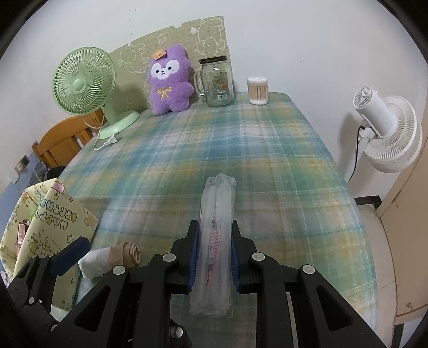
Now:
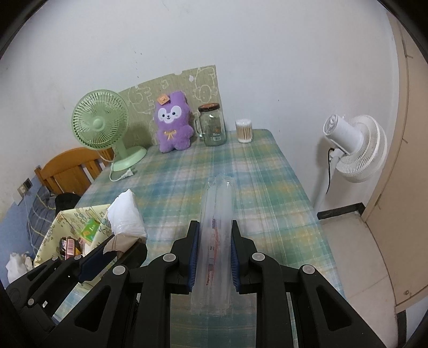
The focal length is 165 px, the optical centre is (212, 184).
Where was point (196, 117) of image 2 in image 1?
[197, 72]
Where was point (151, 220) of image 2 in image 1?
[119, 200]
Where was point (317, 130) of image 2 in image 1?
[344, 103]
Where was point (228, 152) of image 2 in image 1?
[236, 113]
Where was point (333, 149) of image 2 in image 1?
[363, 128]
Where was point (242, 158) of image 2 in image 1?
[253, 120]
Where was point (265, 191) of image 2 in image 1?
[286, 166]
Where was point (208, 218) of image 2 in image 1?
moved
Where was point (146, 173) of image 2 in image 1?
[130, 138]
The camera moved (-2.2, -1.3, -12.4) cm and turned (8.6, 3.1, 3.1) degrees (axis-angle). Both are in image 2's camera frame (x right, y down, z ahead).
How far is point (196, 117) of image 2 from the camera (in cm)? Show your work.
Match in image 1: (197, 72)
Lens distortion: too large to triangulate
Depth ≈ 61.5 cm
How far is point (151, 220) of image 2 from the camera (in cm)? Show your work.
Match in image 1: (119, 200)
Lens distortion: too large to triangulate
Depth ≈ 33.9 cm
